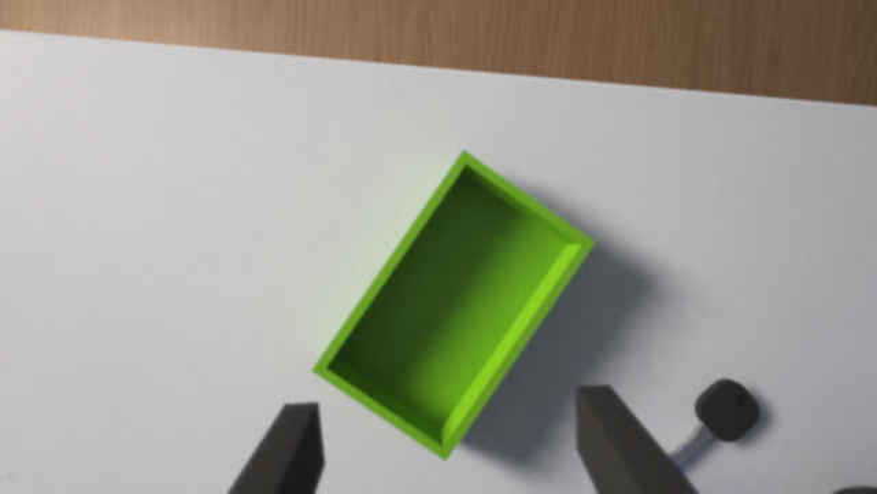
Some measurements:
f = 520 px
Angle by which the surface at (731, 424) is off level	0 deg
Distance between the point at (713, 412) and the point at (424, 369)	11cm
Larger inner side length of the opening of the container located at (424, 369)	8cm
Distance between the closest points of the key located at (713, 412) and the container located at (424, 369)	7cm
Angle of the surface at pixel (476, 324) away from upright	90 deg
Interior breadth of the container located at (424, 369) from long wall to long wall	5cm
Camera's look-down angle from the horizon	88 deg
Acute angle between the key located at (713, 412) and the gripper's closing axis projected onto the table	37 deg
